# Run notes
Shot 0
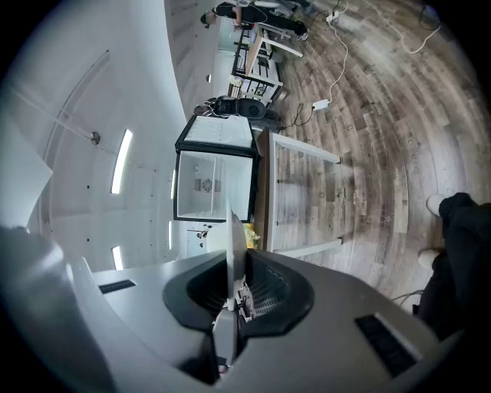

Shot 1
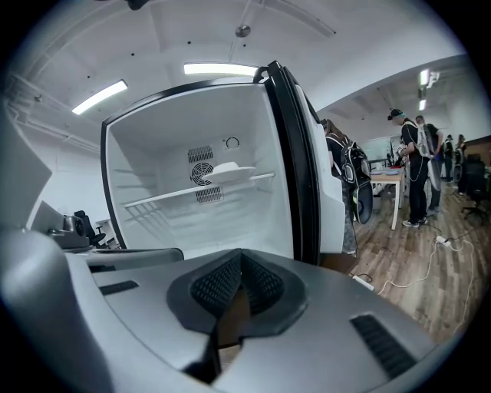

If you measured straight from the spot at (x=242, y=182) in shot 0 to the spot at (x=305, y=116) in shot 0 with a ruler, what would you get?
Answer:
128.6 centimetres
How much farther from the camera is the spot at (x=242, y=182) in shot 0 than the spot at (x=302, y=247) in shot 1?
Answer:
68.6 centimetres
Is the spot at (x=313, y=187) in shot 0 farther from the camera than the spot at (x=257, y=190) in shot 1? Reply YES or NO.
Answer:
YES
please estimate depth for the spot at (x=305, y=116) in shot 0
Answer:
125.7 centimetres
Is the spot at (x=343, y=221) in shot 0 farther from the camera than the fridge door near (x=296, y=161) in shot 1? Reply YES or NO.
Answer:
YES
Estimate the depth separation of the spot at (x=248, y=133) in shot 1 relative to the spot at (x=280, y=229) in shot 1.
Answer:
7.6 centimetres
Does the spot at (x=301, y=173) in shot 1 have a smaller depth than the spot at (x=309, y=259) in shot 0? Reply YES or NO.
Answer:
YES
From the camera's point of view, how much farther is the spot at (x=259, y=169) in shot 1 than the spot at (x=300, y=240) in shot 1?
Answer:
11.5 centimetres
